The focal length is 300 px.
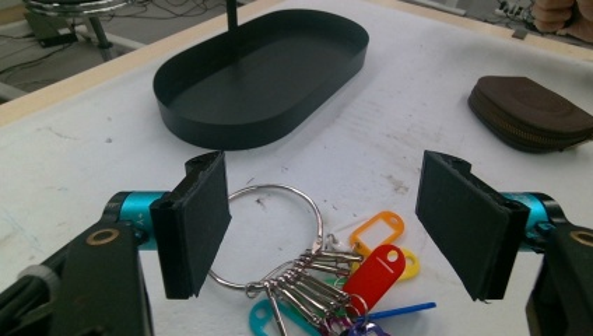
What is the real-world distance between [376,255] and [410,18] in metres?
0.487

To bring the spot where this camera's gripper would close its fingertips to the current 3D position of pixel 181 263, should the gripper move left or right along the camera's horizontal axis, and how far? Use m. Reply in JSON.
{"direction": "left", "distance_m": 0.039}

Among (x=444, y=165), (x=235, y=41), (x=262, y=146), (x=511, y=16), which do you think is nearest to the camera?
(x=444, y=165)

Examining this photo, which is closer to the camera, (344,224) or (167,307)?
(167,307)

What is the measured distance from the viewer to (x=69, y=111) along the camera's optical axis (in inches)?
11.83

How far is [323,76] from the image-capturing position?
37.2 centimetres

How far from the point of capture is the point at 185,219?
7.6cm

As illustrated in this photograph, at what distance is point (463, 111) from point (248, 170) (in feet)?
0.821

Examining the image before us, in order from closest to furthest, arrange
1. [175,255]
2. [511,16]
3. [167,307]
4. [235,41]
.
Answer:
[175,255]
[167,307]
[235,41]
[511,16]

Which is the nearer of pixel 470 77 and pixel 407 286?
pixel 407 286

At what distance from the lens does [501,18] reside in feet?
7.618

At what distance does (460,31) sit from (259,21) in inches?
13.19

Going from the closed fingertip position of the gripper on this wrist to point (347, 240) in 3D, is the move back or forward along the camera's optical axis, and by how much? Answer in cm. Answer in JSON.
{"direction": "forward", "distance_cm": 10.4}

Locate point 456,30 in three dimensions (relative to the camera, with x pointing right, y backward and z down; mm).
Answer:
(266, -501, -229)

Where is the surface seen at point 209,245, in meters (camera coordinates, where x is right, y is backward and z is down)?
(-0.026, -0.091, 0.023)

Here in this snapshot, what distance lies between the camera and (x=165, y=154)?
0.266 meters

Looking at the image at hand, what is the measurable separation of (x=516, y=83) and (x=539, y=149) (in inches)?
3.43

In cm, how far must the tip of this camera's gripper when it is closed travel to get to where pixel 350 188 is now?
14.3

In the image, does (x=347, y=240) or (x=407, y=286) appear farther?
(x=347, y=240)

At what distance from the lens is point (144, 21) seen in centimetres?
190.1

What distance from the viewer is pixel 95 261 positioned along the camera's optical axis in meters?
0.059

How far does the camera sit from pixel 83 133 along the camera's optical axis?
0.917ft

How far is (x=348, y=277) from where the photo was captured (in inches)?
7.24

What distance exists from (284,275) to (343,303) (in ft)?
0.123

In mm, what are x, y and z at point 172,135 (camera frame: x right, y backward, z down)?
(-117, -285, -31)

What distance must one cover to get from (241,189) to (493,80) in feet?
0.987

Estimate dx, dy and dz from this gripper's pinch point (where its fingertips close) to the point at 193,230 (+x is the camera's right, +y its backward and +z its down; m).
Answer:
(-0.037, 0.033, 0.009)
